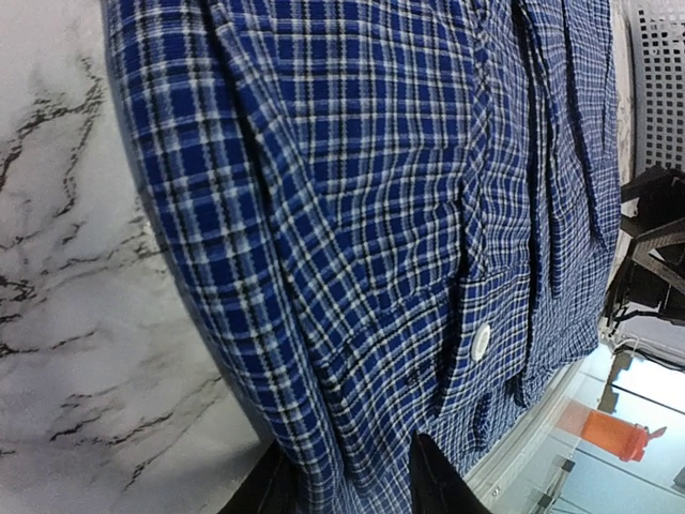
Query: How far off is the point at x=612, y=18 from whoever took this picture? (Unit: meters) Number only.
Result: 0.232
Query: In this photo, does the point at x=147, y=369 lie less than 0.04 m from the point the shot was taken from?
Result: no
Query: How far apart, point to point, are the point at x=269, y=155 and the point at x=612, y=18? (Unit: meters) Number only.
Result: 0.391
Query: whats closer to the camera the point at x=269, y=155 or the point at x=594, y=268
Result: point at x=269, y=155
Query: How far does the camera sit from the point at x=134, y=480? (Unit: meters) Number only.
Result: 0.066
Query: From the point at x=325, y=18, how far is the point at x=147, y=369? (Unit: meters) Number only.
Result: 0.082
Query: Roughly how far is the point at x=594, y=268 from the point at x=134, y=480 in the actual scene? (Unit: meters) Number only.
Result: 0.257
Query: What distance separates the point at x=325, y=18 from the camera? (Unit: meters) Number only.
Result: 0.062
